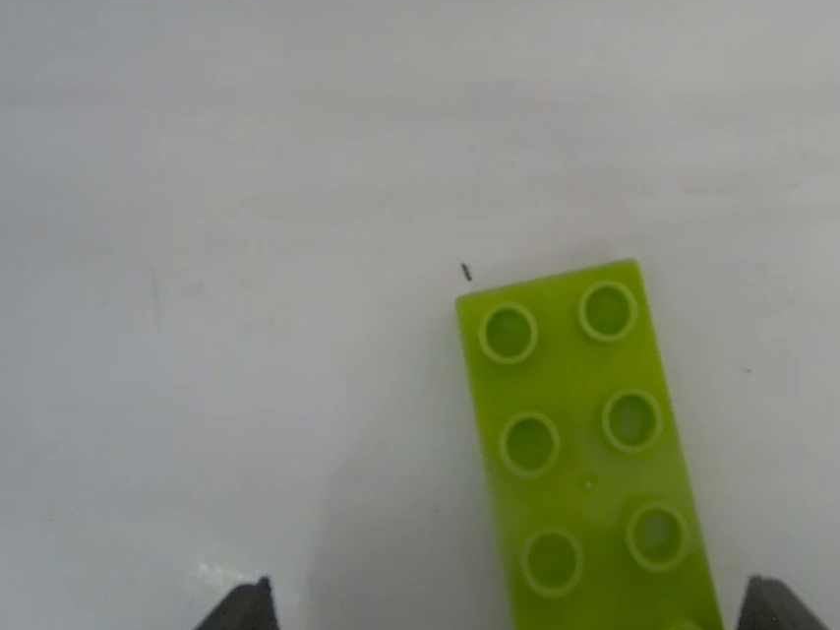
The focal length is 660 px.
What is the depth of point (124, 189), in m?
0.123
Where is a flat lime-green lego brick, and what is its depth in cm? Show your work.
Pixel: (591, 500)
Edges: (494, 520), (690, 478)
Size in pixels = sqrt((690 - 494)^2 + (520 - 478)^2) = 200 px
True size: about 3.1 cm
Distance = focal length * true size / size in pixels = 660 * 3.1 / 200 = 10.2 cm
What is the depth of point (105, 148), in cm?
12.4
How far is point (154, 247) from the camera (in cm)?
12.0
